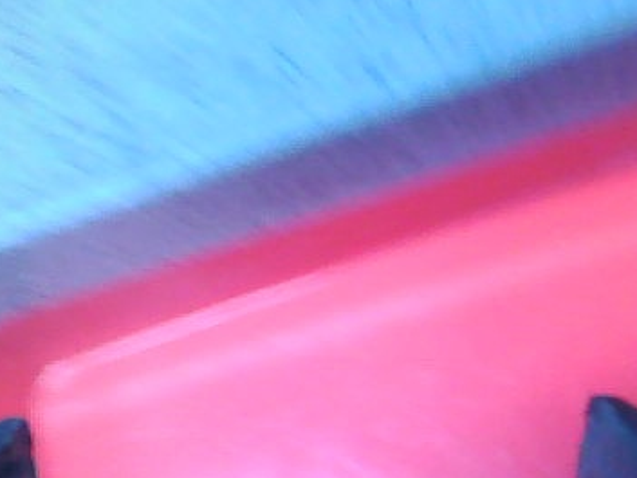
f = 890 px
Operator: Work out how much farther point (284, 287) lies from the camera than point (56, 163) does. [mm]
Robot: 75
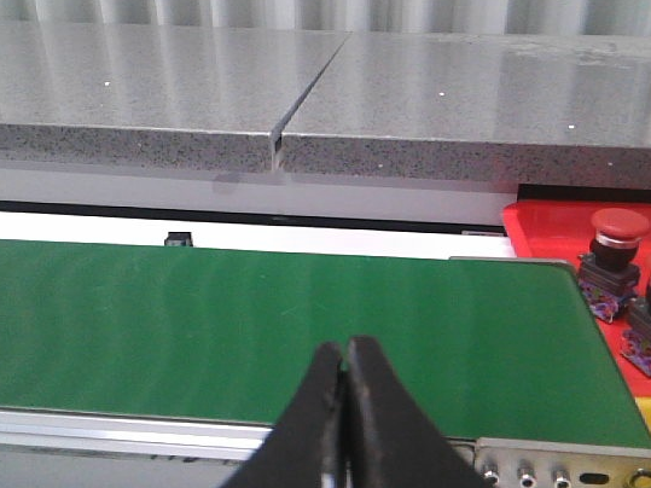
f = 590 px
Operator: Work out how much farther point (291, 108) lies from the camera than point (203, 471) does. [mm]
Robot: 329
